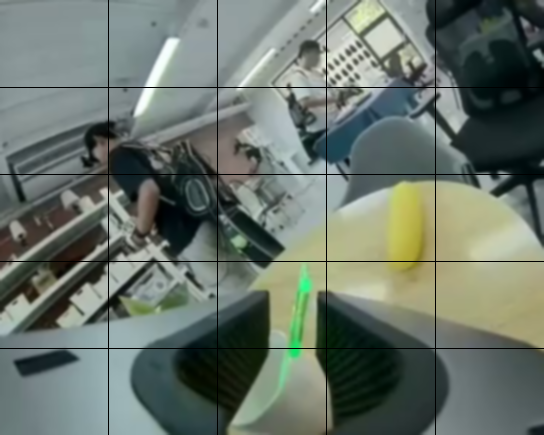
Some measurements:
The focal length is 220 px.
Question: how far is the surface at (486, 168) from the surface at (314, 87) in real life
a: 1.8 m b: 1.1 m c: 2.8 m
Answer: a

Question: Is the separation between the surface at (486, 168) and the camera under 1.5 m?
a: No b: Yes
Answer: b

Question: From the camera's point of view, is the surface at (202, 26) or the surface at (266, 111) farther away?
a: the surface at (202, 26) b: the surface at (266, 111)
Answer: b

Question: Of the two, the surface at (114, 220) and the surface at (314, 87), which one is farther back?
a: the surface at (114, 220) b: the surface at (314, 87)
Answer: a

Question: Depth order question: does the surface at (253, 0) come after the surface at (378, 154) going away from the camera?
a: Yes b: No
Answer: a

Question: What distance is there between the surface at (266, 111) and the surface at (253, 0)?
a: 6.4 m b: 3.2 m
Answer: b

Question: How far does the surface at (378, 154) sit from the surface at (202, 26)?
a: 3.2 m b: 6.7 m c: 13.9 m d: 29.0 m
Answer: a

